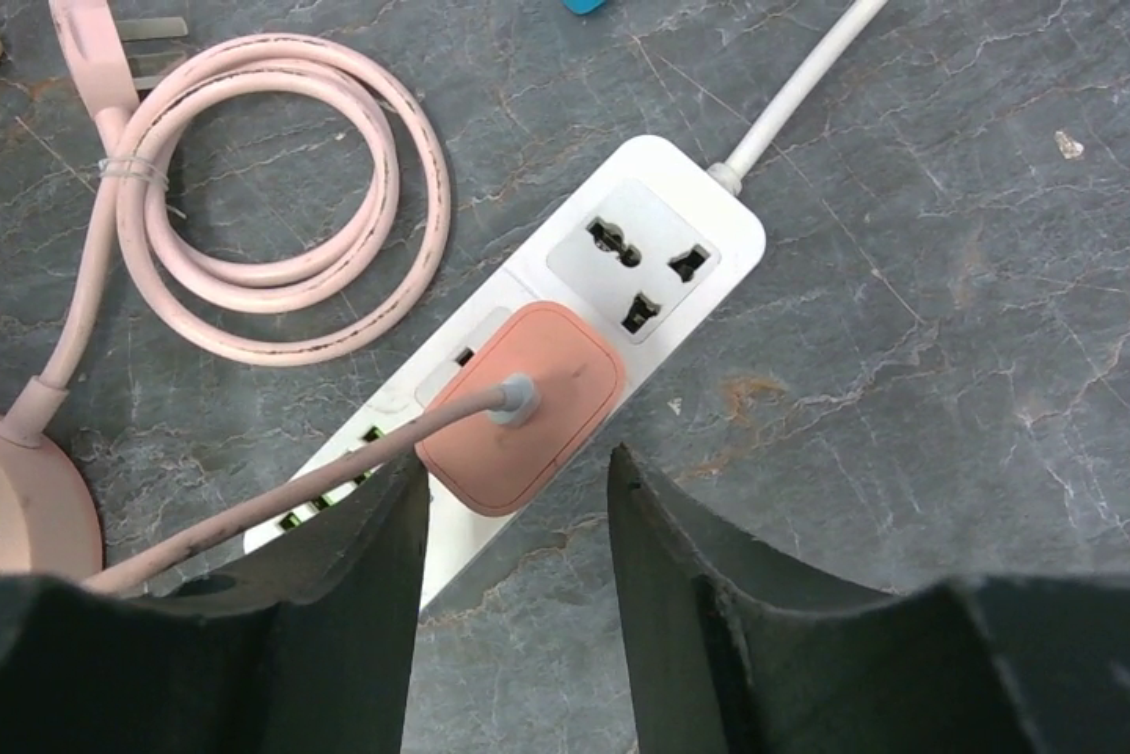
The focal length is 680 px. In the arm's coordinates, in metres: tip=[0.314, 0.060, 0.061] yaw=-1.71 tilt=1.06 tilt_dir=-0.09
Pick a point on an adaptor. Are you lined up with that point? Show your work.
Adaptor: pixel (493, 462)
Spot straight below the gripper: (518, 455)
Error right in the picture ≈ -0.003 m
Error up in the picture ≈ -0.002 m
Picture right, in the arm's axes = (cos(yaw), sin(yaw)) = (cos(-1.71), sin(-1.71)) = (-0.139, -0.990)
Picture up, in the arm's axes = (-sin(yaw), cos(yaw)) = (0.990, -0.139)
Move = error right × picture right + error up × picture up = -0.003 × (-0.139, -0.990) + (-0.002) × (0.990, -0.139) = (-0.002, 0.003) m
New position = tip + move = (0.314, 0.060) + (-0.002, 0.003) = (0.312, 0.063) m
Distance to move = √((-0.002)² + 0.003²) = 0.004 m
Lined up (within 0.02 m)? 0.004 < 0.02, so yes
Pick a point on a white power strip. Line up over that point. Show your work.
White power strip: pixel (647, 247)
Spot straight below the gripper: (518, 455)
Error right in the picture ≈ 0.032 m
Error up in the picture ≈ 0.056 m
Picture right, in the arm's axes = (cos(yaw), sin(yaw)) = (cos(-1.71), sin(-1.71)) = (-0.139, -0.990)
Picture up, in the arm's axes = (-sin(yaw), cos(yaw)) = (0.990, -0.139)
Move = error right × picture right + error up × picture up = 0.032 × (-0.139, -0.990) + 0.056 × (0.990, -0.139) = (0.051, -0.039) m
New position = tip + move = (0.314, 0.060) + (0.051, -0.039) = (0.365, 0.021) m
Distance to move = √(0.051² + (-0.039)²) = 0.064 m
Lined up before the move (within 0.02 m)? 0.064 ≥ 0.02, so no
